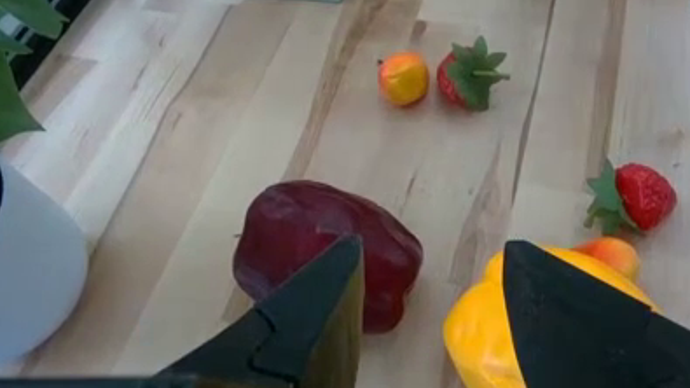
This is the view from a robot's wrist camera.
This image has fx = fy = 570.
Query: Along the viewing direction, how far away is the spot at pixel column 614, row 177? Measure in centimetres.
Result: 26.0
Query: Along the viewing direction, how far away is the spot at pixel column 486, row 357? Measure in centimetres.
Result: 20.1
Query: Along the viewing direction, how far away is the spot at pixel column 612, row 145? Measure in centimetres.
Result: 29.5
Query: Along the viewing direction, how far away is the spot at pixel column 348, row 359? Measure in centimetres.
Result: 8.9
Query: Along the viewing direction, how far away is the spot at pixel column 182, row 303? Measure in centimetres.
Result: 30.7
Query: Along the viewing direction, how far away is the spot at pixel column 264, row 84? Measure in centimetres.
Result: 37.2
